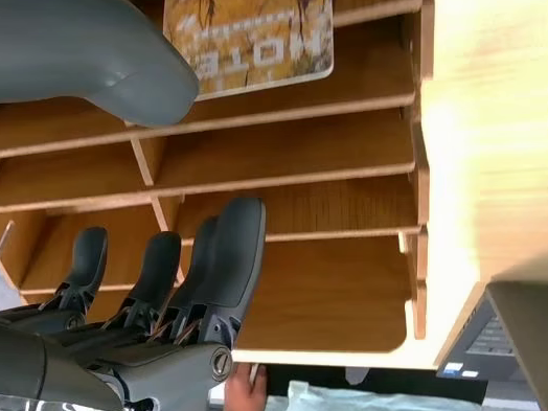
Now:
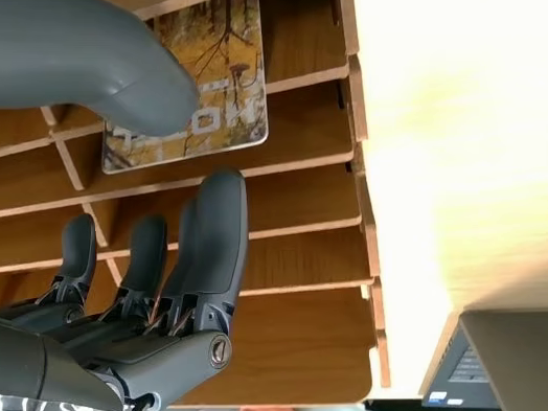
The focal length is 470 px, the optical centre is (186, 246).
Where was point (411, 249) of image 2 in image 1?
[446, 213]
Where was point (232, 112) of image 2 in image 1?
[297, 44]
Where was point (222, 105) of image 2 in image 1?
[286, 36]
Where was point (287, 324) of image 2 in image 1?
[322, 274]
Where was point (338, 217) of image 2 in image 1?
[390, 161]
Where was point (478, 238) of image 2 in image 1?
[517, 205]
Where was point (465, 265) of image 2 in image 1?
[500, 232]
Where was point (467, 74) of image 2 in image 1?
[531, 25]
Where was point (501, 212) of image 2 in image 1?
[545, 178]
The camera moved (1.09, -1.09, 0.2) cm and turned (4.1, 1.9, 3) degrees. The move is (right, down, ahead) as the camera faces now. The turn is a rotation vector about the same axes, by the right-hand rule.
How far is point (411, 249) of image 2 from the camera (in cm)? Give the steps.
Same point in image 1: (446, 213)
Lens distortion: small
With the camera's turn undone = (446, 213) rotated by (-4.1, -1.9, -3) degrees = (424, 234)
Parallax in y = 234 - 249 = -15 px
Pixels from centre = 234 - 246 = -12 px
Depth = (focal length × move down - pixels from centre × move ahead) / parallax = (470 × (-1.09) - (-12) × 0.2) / (-15) = (-512.3 - (-2.4)) / (-15) = -509.9 / (-15) = 34.0 cm
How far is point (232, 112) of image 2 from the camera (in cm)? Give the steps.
Same point in image 1: (297, 44)
Lens distortion: small
With the camera's turn undone = (297, 44) rotated by (-4.1, -1.9, -3) degrees = (268, 79)
Parallax in x = 268 - 232 = 36 px
Pixels from centre = 268 - 186 = 82 px
Depth = (focal length × move right - pixels from centre × move ahead) / parallax = (470 × 1.09 - 82 × 0.2) / 36 = (512.3 - 16.4) / 36 = 495.9 / 36 = 13.8 cm
